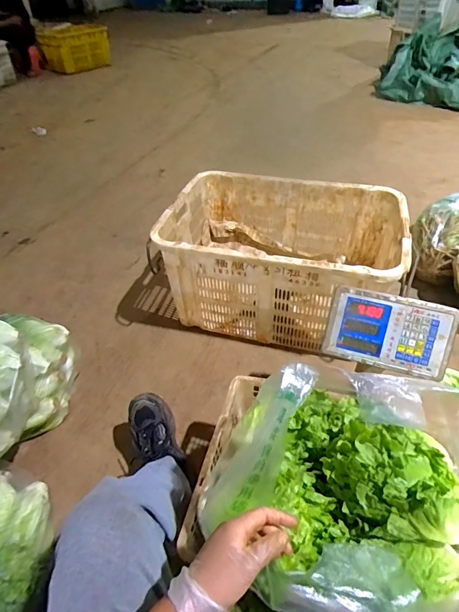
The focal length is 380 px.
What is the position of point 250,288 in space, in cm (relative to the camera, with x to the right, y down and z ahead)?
(6.0, -5.0, 106.6)

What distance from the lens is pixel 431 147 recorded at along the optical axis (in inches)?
90.28

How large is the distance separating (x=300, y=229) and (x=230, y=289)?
0.42m

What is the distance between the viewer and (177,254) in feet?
3.28

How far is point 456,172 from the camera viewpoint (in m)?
2.08

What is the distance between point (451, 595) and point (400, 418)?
24.2 cm

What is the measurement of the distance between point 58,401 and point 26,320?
240 millimetres

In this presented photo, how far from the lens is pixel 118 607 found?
1.332 ft

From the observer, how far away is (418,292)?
54.33 inches

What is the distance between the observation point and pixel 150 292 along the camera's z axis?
1387mm

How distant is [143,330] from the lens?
127.6 centimetres

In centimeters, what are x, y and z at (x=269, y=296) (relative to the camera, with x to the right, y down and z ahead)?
(11.0, -2.5, 105.1)

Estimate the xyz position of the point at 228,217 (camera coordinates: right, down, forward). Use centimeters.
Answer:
(-0.3, -33.2, 142.6)

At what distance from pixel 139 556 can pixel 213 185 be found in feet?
3.80

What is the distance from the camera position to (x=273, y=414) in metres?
0.44

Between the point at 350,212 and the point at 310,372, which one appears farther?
the point at 350,212

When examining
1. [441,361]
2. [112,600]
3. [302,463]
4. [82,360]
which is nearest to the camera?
[112,600]

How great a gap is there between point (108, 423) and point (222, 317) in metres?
0.45

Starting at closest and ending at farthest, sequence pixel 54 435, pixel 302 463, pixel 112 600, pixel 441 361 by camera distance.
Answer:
pixel 112 600 < pixel 302 463 < pixel 441 361 < pixel 54 435

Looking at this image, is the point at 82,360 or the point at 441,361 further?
the point at 82,360

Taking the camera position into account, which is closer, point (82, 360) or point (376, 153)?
point (82, 360)

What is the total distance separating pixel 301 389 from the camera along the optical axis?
1.459 ft

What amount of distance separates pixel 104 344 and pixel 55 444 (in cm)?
33.6
